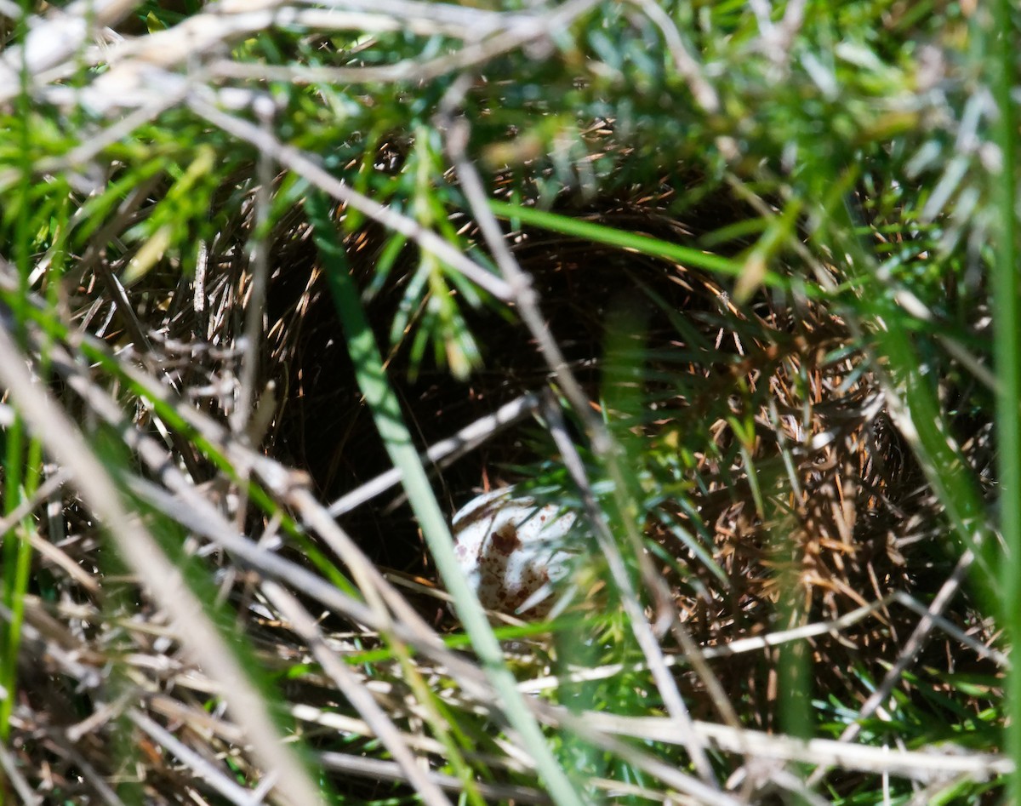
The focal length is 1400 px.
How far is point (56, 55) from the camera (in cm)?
11.1
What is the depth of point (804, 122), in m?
0.097
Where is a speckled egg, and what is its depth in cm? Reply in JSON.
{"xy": [511, 549], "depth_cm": 16.6}
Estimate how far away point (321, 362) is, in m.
0.179
